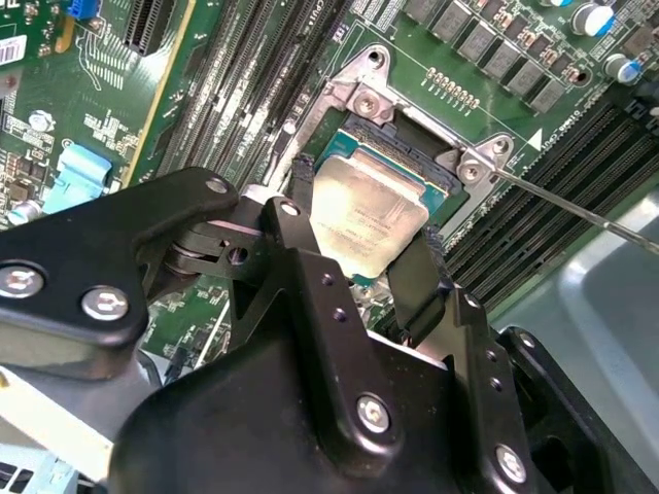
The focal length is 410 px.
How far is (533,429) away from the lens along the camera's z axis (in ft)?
0.321

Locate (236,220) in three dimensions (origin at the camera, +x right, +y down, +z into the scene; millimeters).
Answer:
(-23, -6, 105)

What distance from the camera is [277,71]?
13.6cm

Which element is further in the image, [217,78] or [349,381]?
[217,78]

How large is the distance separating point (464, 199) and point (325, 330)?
0.110 meters

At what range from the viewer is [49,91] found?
0.144 m

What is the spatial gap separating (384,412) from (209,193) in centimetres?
6.5

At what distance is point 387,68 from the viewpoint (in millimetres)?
134

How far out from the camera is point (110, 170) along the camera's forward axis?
0.161 meters

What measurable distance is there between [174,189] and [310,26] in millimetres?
72

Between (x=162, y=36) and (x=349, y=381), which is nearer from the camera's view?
(x=349, y=381)

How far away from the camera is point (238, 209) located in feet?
0.361

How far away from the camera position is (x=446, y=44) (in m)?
0.130

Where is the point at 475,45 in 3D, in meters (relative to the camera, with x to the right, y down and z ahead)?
(0.046, -0.062, 0.126)

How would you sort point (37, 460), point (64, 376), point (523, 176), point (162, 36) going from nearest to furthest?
1. point (64, 376)
2. point (162, 36)
3. point (523, 176)
4. point (37, 460)

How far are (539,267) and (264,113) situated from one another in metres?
0.132

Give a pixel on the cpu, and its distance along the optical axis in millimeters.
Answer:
[373,206], 143 millimeters

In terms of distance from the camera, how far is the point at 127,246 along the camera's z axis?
7.3cm
